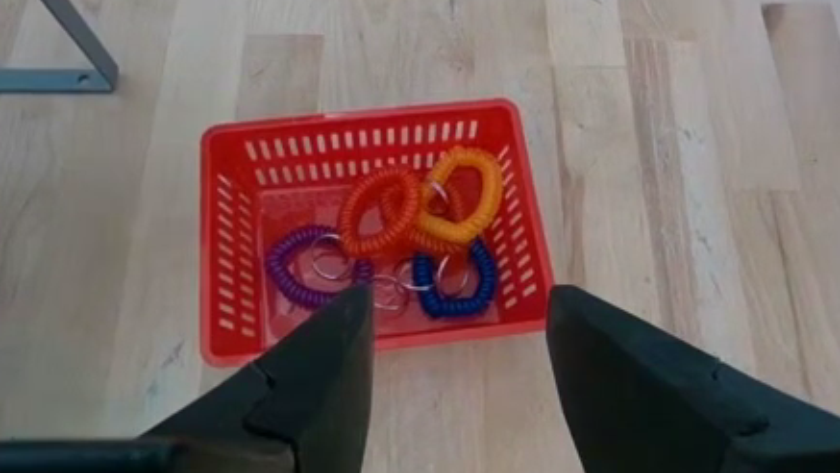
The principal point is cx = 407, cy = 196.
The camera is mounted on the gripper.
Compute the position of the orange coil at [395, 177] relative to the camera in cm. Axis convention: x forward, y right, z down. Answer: (33.0, -0.6, -1.0)
